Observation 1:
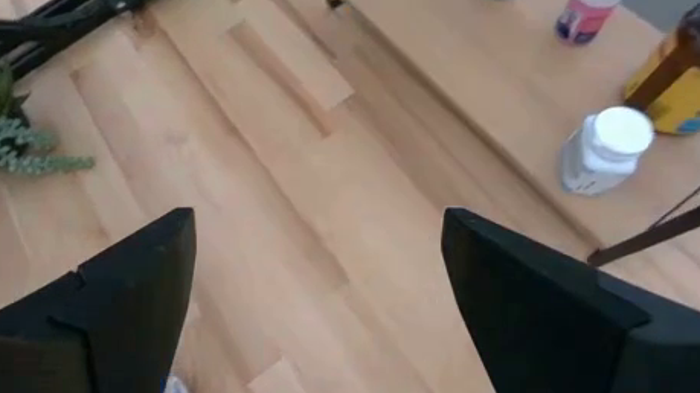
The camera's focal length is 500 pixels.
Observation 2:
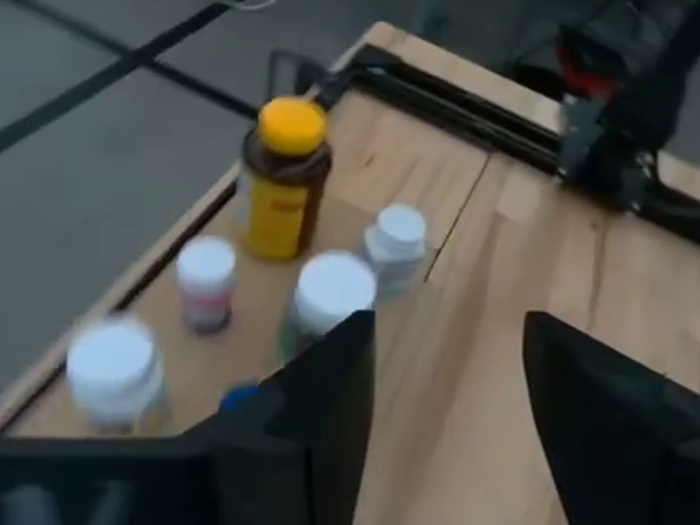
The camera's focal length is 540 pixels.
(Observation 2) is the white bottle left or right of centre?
left
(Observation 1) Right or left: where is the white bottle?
right
